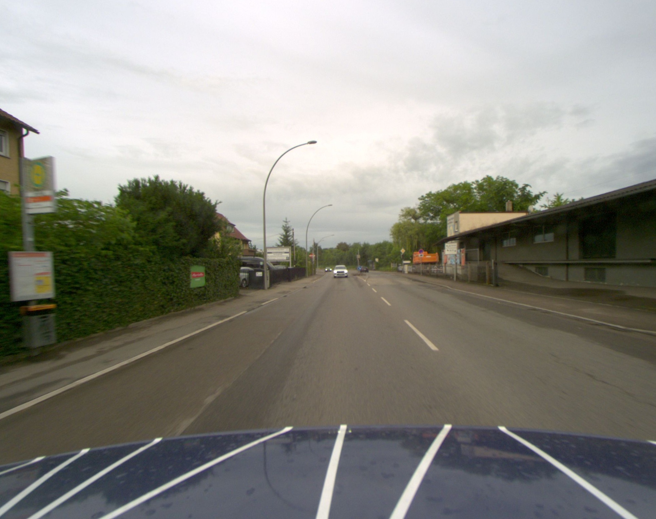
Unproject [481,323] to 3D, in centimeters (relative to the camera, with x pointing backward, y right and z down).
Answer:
(-878, 453, 188)

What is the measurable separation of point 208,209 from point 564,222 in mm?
20039

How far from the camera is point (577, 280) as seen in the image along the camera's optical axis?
60.3ft

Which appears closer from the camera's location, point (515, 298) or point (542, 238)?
point (515, 298)

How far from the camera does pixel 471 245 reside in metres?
35.8

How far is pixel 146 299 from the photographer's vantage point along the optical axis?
9057 mm

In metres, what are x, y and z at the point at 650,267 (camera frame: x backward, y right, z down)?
(-13.66, 15.15, 0.37)

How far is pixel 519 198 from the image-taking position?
42861 millimetres

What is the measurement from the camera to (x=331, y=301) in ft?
47.2

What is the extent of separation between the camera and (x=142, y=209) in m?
10.8

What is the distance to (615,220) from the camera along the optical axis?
1599 centimetres

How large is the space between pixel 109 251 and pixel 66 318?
188 cm

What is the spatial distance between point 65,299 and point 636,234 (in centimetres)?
2207

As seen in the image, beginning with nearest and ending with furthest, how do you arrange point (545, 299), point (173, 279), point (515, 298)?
point (173, 279) → point (545, 299) → point (515, 298)

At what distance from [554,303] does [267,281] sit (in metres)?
16.0

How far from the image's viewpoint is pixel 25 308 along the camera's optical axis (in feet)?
18.3

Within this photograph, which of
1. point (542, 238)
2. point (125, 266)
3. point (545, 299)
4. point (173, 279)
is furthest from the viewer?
point (542, 238)

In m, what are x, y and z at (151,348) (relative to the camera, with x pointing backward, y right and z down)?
(-6.80, -3.78, 1.92)

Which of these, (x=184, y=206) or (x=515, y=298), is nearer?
(x=184, y=206)

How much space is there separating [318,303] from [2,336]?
9.91 m

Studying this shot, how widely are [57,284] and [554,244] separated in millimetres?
25553

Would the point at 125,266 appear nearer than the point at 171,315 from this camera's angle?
Yes

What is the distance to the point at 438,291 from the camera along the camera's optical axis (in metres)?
20.1
